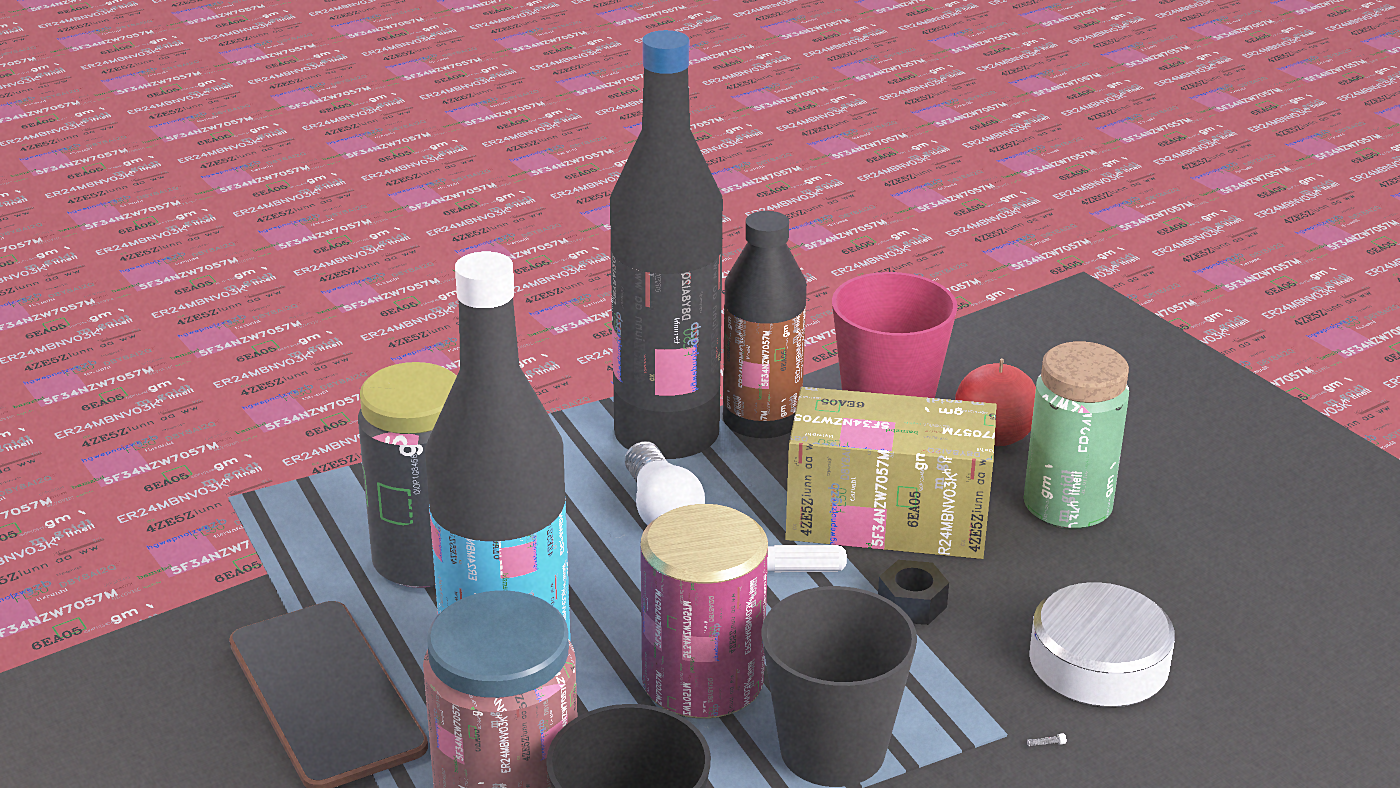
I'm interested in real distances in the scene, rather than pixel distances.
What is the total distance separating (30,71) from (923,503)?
3297 millimetres

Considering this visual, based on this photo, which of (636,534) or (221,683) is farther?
(636,534)

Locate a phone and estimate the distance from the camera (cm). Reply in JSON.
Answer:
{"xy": [327, 695], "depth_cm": 123.4}

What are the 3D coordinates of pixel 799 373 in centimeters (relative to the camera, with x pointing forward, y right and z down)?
(147.2, 7.1, -1.5)

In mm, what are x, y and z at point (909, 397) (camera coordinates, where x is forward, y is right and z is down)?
(1382, 140, 2)

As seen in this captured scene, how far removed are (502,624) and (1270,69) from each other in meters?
3.476

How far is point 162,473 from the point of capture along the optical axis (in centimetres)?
301.1

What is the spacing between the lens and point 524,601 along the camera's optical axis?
112.0cm

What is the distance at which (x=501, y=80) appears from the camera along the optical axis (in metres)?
4.169

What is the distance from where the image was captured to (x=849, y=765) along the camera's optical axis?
3.844 ft

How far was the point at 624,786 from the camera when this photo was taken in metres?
1.129

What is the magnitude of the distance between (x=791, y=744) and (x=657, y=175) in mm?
393

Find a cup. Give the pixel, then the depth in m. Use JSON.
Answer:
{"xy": [836, 649], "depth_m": 1.212}

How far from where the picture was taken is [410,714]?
122.1 cm

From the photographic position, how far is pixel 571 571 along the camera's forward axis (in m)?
1.350

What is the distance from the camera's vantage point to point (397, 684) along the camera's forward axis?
4.118 ft

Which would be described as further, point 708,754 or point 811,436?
point 811,436

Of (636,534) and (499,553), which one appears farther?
(636,534)

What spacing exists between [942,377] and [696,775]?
0.540m
